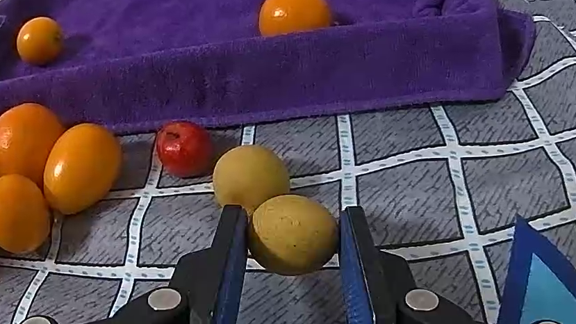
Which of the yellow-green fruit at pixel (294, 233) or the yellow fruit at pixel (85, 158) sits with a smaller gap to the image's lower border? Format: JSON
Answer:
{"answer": "the yellow-green fruit"}
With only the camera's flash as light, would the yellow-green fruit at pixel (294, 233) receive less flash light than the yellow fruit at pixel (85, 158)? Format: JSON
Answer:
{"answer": "no"}
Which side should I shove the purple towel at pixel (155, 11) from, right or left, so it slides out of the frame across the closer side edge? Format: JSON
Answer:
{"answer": "right"}
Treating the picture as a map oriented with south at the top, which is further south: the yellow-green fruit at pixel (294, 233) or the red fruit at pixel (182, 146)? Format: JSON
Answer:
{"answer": "the red fruit"}
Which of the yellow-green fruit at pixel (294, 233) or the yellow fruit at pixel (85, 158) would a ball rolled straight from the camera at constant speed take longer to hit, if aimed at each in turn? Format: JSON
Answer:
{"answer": "the yellow fruit"}
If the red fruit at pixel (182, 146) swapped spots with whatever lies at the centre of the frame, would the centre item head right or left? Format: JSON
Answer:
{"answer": "left"}
